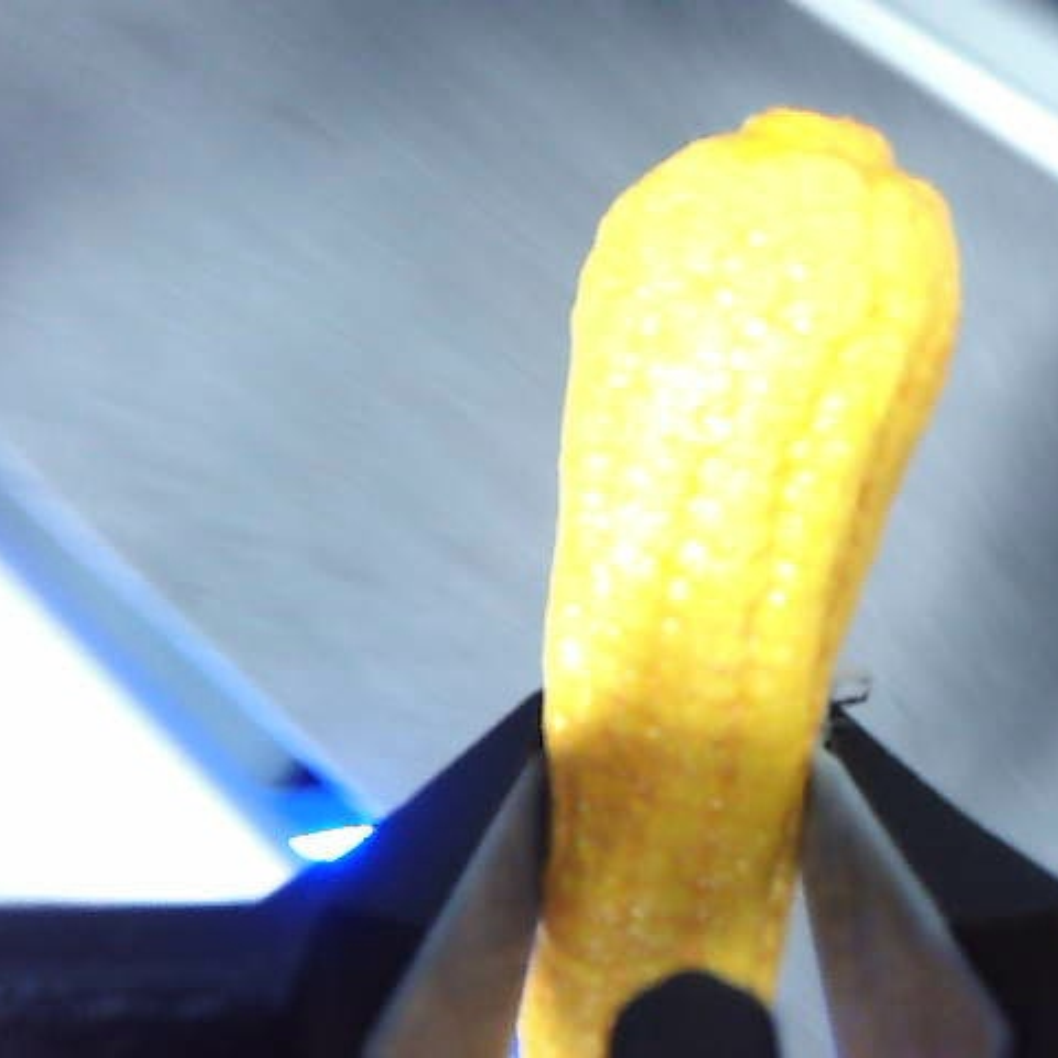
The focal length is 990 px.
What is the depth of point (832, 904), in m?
0.108
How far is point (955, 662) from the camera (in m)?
0.277
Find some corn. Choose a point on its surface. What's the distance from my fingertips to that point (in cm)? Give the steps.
Where the fingertips would meet: pixel (677, 717), depth ~ 13.4 cm
Corn: pixel (739, 530), depth ~ 9.2 cm
Ahead = object depth - fingertip depth = 9.2 - 13.4 = -4.2 cm
Right of the fingertips ~ 0.6 cm
Down from the fingertips ~ -2.5 cm
Straight-line distance = sqrt(ahead**2 + right**2 + down**2) = sqrt((-4.2)**2 + 0.6**2 + (-2.5)**2) = 4.9 cm
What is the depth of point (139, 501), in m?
0.317
